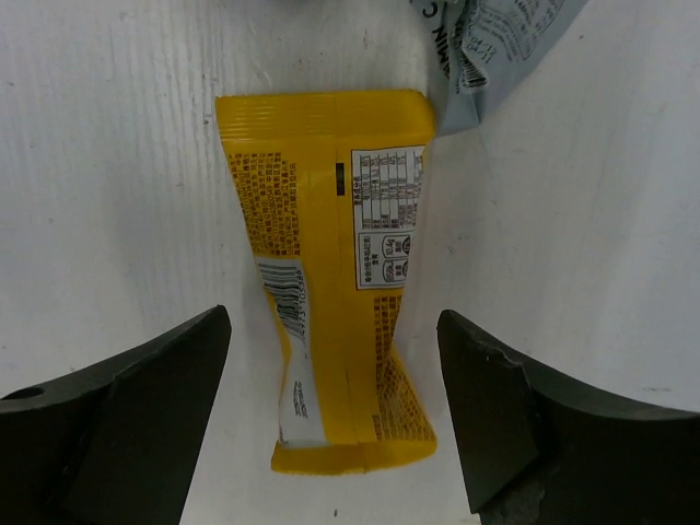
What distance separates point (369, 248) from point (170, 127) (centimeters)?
7.5cm
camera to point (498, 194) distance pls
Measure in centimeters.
14.5cm
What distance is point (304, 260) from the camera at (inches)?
4.9in
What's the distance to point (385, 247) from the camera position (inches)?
4.9in
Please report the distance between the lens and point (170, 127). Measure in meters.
0.136m
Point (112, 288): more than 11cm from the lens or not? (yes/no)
Yes
